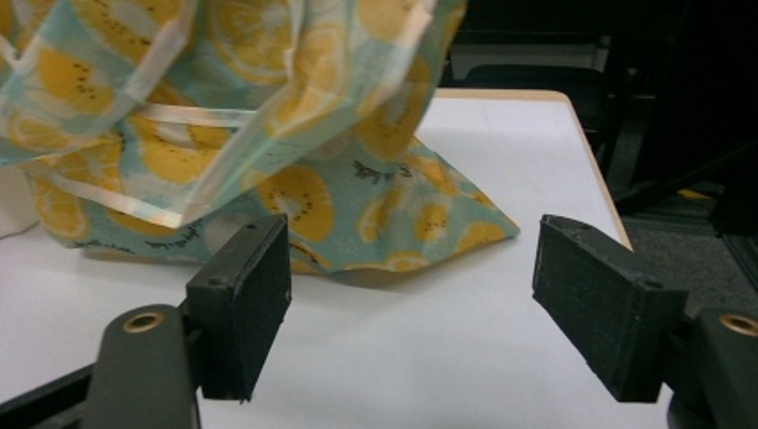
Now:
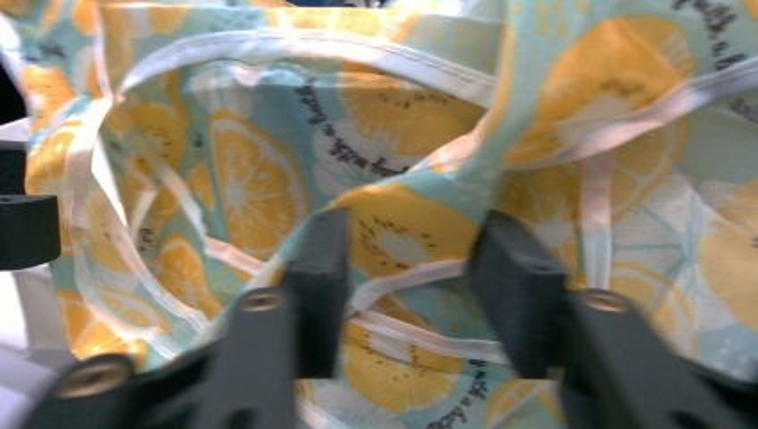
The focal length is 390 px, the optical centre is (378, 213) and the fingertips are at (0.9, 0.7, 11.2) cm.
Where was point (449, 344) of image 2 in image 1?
[212, 114]
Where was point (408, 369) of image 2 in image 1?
[194, 152]
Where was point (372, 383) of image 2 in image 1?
[165, 165]
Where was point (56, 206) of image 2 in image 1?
out of view
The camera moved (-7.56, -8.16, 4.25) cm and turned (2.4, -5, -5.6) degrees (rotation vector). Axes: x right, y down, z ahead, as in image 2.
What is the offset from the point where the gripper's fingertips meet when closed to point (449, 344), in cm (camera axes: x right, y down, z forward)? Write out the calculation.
In image 1: (212, 114)
Lens distortion: small
With the camera's turn undone = (212, 114) rotated by (-2.4, 5, 5.6) degrees = (261, 121)
Disparity in y = 121 - 344 = -223 px
Pixels from centre = 121 - 213 = -92 px
Depth = (focal length * move down - pixels from centre * move ahead) / disparity = (390 * (-8.16) - (-92) * 4.25) / (-223) = (-3182.4 - (-391)) / (-223) = -2791.4 / (-223) = 12.5 cm
Right of the camera = (x - centre x) * depth / focal length = (449 - 378) * 12.5 / 390 = 2.3 cm
Down from the camera = (y - centre y) * depth / focal length = (344 - 213) * 12.5 / 390 = 4.2 cm
Offset = (right, down, depth) - fingertips = (2.3, 4.2, 12.5) - (0.9, 0.7, 11.2) = (1.4, 3.5, 1.3) cm
Between the fingers? no
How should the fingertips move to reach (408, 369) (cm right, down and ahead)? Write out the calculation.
In image 1: (194, 152)
Lens distortion: small
With the camera's turn undone = (194, 152) rotated by (-2.4, 5, 5.6) degrees = (241, 155)
Disparity in y = 155 - 369 = -214 px
Pixels from centre = 155 - 213 = -58 px
Depth = (focal length * move down - pixels from centre * move ahead) / disparity = (390 * (-8.16) - (-58) * 4.25) / (-214) = (-3182.4 - (-246.5)) / (-214) = -2935.9 / (-214) = 13.7 cm
Right of the camera = (x - centre x) * depth / focal length = (408 - 378) * 13.7 / 390 = 1.1 cm
Down from the camera = (y - centre y) * depth / focal length = (369 - 213) * 13.7 / 390 = 5.5 cm
Offset = (right, down, depth) - fingertips = (1.1, 5.5, 13.7) - (0.9, 0.7, 11.2) = (0.2, 4.8, 2.5) cm
Between the fingers? no
